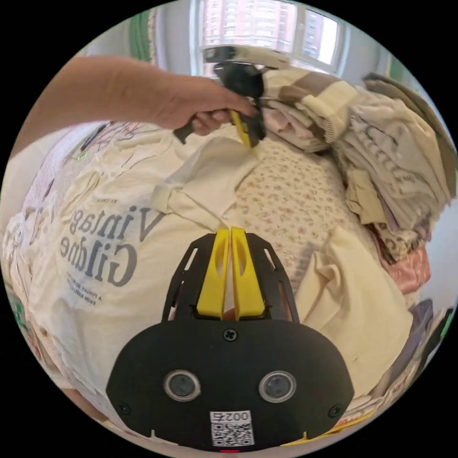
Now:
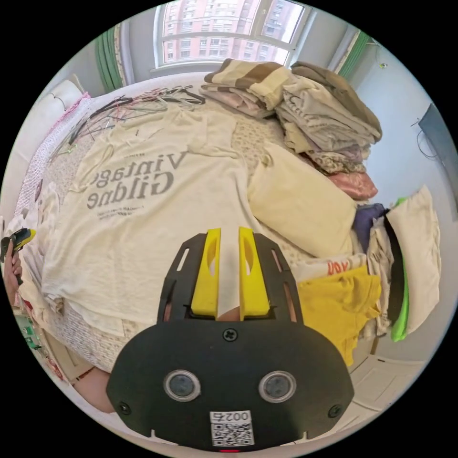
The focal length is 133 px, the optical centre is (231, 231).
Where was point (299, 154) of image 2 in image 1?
[365, 226]
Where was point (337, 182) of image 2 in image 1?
[400, 273]
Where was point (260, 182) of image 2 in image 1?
hidden
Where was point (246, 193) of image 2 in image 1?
hidden
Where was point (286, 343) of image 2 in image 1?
on the gripper
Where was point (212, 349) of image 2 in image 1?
on the gripper
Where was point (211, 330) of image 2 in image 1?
on the gripper
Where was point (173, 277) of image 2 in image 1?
on the gripper
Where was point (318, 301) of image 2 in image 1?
out of view
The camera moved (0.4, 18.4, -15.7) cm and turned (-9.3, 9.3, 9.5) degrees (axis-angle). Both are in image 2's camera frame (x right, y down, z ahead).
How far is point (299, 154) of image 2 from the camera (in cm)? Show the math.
In image 1: (365, 226)
Lens distortion: too large to triangulate
Depth ≈ 40.1 cm
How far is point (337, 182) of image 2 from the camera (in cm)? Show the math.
In image 1: (400, 273)
Lens distortion: too large to triangulate
Depth ≈ 36.2 cm
